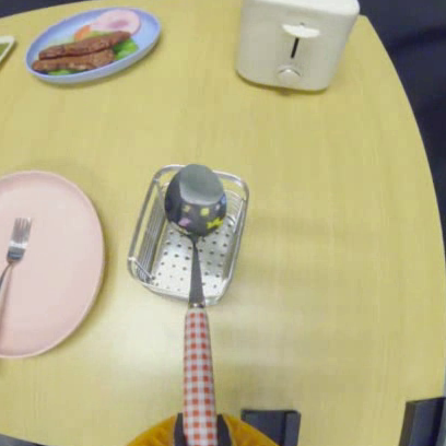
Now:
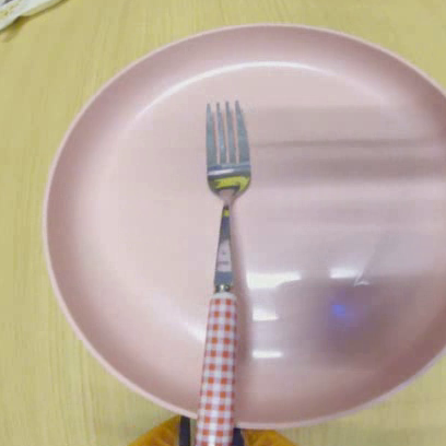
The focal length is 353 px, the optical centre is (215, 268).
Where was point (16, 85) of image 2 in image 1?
out of view
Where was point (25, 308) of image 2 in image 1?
out of view
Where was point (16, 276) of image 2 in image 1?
out of view
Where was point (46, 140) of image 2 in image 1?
out of view
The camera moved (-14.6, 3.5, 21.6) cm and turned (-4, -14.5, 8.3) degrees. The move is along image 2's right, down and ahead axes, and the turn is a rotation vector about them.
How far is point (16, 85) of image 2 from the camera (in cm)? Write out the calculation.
Match in image 1: out of view, so can't triangulate
Estimated depth ≈ 22.6 cm
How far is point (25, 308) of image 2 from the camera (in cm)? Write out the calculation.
Match in image 1: out of view, so can't triangulate
Estimated depth ≈ 19.0 cm
